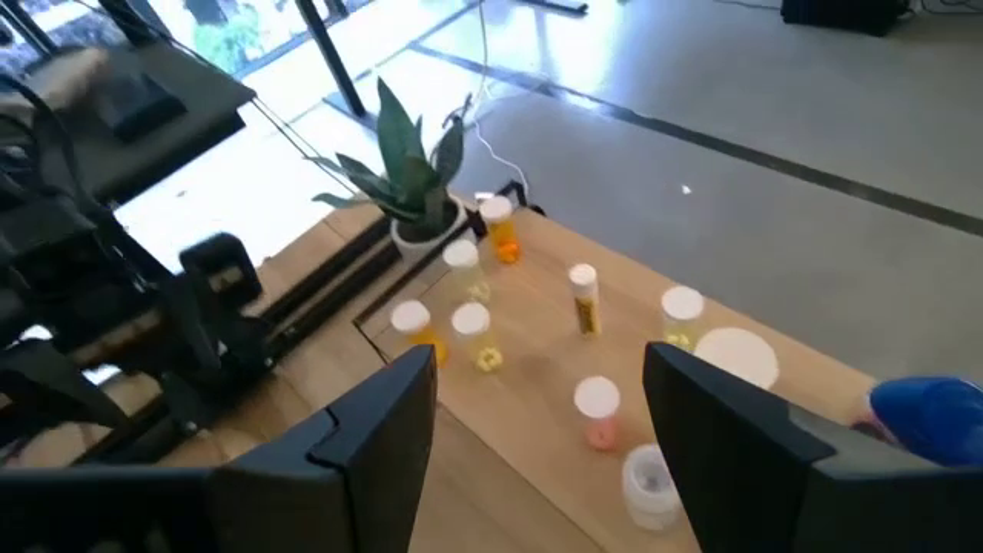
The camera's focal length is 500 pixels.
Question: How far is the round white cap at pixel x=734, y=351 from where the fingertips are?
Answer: I'd put it at 8.7 inches.

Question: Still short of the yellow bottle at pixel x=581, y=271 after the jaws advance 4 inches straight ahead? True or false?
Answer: true

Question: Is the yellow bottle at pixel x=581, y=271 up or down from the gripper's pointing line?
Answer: For pointing at the yellow bottle at pixel x=581, y=271, the required vertical shift in the gripper's own frame is down.

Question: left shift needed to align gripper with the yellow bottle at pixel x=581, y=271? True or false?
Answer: false

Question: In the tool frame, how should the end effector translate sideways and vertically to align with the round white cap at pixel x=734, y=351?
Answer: Go 5.0 inches to the right and 3.4 inches down.

